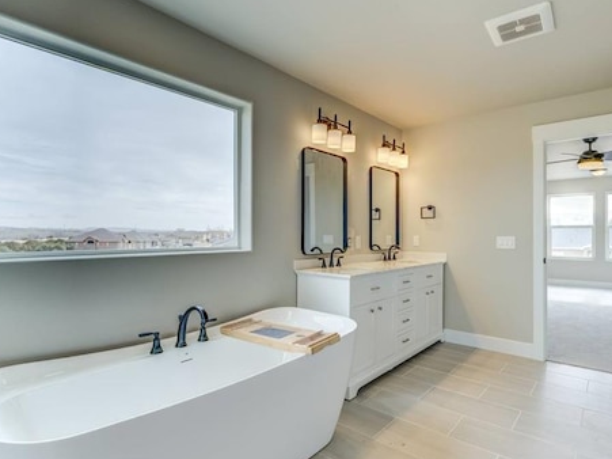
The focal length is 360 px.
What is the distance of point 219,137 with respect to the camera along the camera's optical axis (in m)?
2.58

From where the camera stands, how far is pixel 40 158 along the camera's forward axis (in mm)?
1810

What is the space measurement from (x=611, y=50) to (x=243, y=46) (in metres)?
2.57

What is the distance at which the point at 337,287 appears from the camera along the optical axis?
2.66 m

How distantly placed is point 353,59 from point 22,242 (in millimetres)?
2309

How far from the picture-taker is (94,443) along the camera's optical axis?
1.12 metres

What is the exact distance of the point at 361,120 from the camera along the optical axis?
370cm

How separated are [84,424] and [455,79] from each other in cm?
332

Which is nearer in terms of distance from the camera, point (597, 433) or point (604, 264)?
point (597, 433)

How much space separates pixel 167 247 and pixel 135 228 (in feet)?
0.73

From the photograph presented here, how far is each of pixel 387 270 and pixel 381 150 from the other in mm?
1494

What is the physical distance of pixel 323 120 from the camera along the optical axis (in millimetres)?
3150

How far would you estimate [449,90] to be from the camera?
3121 mm

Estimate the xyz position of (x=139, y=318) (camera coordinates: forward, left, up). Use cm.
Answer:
(203, 91, -49)

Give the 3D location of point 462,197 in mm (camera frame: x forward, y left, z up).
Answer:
(3817, -1721, 349)

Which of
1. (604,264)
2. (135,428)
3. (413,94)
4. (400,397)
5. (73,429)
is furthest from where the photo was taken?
(604,264)

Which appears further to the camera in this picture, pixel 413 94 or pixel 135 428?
pixel 413 94

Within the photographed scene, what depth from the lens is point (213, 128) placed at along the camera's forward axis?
2549mm

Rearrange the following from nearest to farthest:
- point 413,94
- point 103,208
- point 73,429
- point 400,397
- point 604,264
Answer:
1. point 73,429
2. point 103,208
3. point 400,397
4. point 413,94
5. point 604,264

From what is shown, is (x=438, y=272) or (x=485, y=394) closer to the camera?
(x=485, y=394)

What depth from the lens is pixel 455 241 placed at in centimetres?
388

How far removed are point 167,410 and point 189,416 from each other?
99mm

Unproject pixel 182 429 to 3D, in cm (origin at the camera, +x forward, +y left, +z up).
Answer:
(131, 44, -72)
